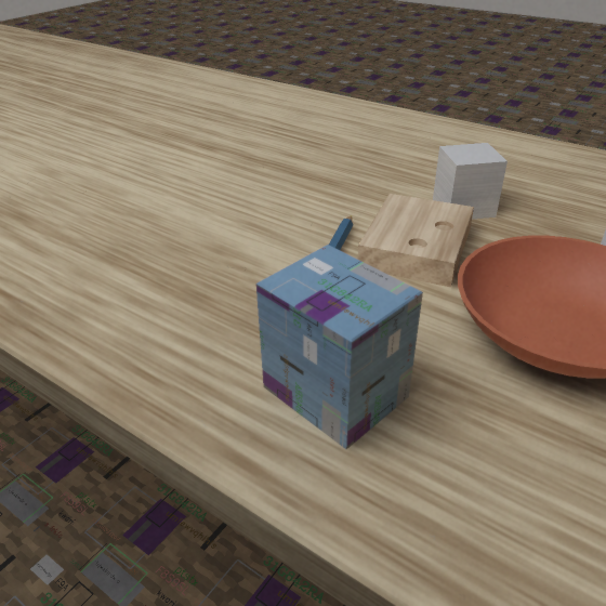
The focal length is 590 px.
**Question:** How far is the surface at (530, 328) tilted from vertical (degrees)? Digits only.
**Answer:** 90

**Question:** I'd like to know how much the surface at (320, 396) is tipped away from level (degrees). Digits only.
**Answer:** 90

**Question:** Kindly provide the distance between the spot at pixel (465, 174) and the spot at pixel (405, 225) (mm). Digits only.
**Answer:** 68

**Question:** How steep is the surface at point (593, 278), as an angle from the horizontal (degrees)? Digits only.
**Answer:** 45

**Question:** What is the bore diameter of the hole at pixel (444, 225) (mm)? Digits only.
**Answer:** 13

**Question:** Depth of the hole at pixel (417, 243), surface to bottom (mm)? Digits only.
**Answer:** 5

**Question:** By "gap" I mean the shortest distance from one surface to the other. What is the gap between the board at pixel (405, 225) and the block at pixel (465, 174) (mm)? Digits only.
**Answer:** 7

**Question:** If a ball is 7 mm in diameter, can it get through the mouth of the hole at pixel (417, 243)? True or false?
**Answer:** True

